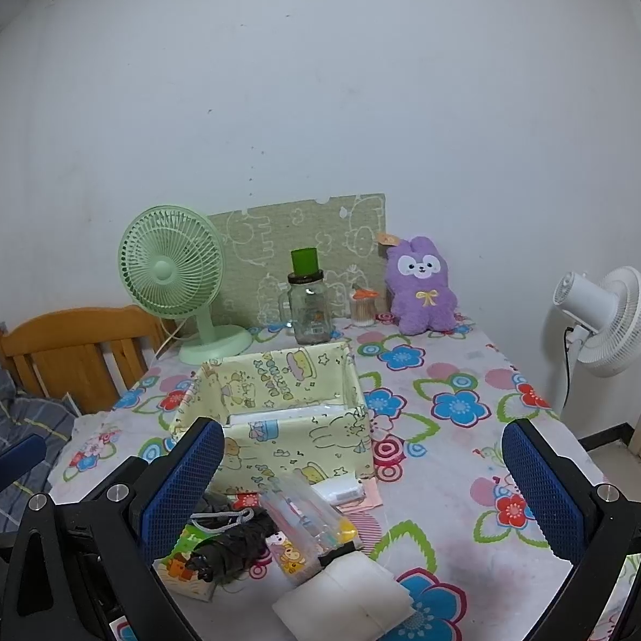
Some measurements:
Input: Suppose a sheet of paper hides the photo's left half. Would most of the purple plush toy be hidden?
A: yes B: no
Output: B
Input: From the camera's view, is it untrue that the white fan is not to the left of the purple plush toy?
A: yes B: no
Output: B
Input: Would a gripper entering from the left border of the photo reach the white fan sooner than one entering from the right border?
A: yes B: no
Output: B
